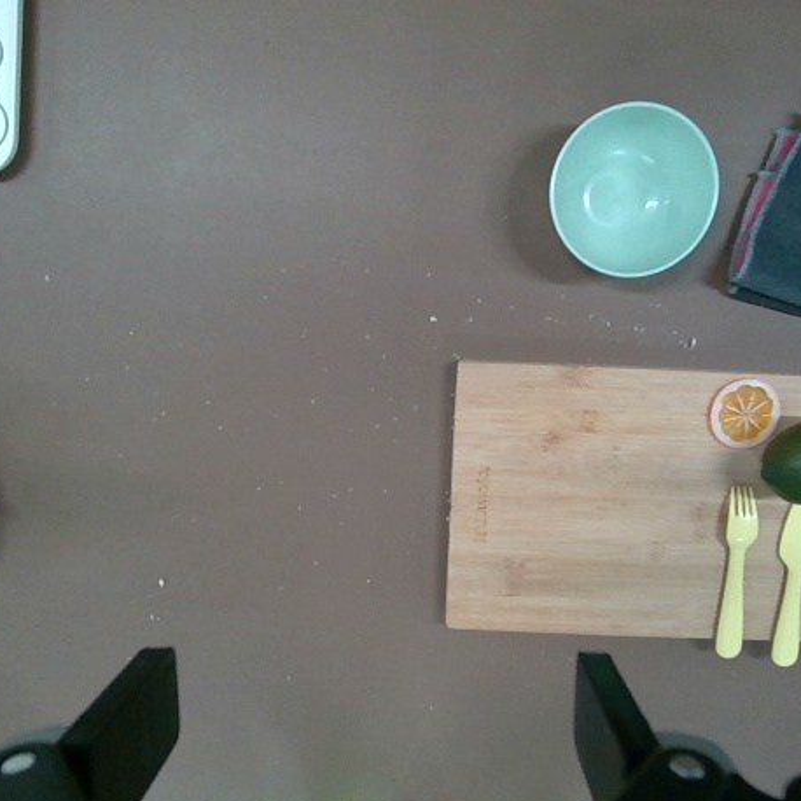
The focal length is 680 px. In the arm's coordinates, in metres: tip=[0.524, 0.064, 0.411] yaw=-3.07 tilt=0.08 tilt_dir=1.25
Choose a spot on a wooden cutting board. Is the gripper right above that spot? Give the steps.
Wooden cutting board: pixel (592, 476)
Where the gripper would land: (425, 399)
Error right in the image ≈ 0.138 m
Error up in the image ≈ -0.064 m
Image right, in the arm's axes = (cos(yaw), sin(yaw)) = (cos(-3.07), sin(-3.07)) = (-0.997, -0.072)
Image up, in the arm's axes = (-sin(yaw), cos(yaw)) = (0.072, -0.997)
Move = error right × image right + error up × image up = 0.138 × (-0.997, -0.072) + (-0.064) × (0.072, -0.997) = (-0.142, 0.054) m
New position = tip + move = (0.524, 0.064) + (-0.142, 0.054) = (0.382, 0.118) m
Distance to move = √((-0.142)² + 0.054²) = 0.152 m
Lined up (within 0.02 m)? 0.152 ≥ 0.02, so no
